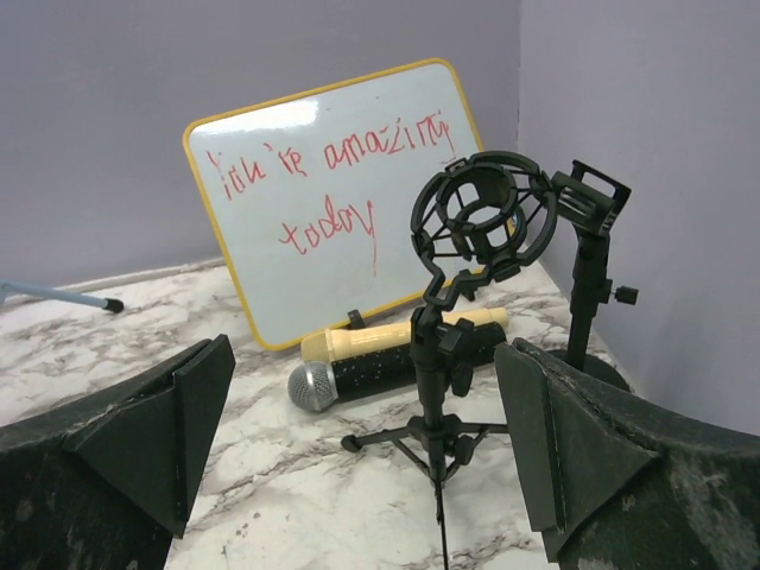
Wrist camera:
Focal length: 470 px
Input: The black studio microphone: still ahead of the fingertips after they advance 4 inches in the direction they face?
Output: Yes
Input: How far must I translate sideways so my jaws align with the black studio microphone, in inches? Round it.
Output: Left 2 inches
